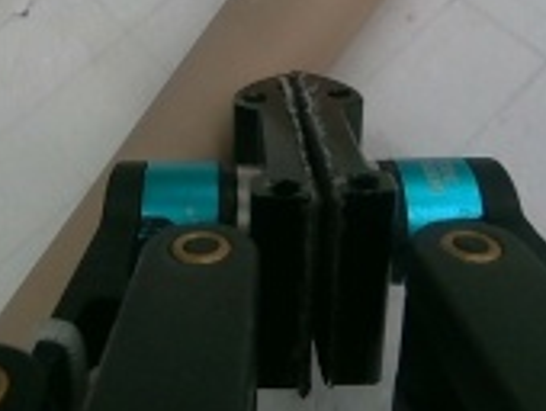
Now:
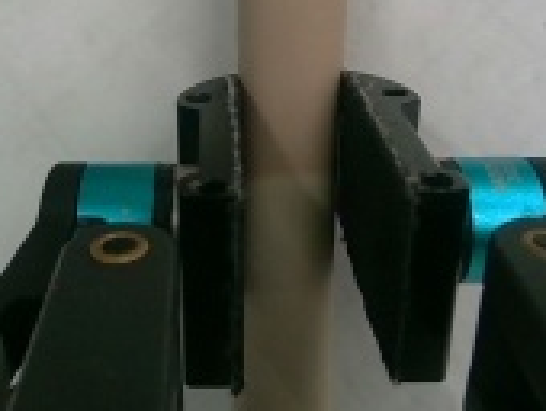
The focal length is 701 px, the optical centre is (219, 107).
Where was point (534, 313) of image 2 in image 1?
on the gripper
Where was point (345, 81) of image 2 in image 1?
on the gripper
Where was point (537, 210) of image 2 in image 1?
on the gripper
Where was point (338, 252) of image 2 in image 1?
out of view
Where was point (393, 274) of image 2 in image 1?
on the gripper
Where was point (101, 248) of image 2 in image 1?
on the gripper
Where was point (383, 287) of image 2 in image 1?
on the gripper
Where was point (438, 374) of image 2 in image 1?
on the gripper
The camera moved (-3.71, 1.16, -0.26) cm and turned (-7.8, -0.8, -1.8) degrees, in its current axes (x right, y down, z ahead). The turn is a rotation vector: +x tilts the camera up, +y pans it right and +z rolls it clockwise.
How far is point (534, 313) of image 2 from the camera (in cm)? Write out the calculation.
Same point in image 1: it moves with the camera, so can't triangulate
Depth by eye ≈ 5.8 cm
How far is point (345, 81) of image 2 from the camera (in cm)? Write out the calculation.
Same point in image 1: it moves with the camera, so can't triangulate
Depth by eye ≈ 9.3 cm
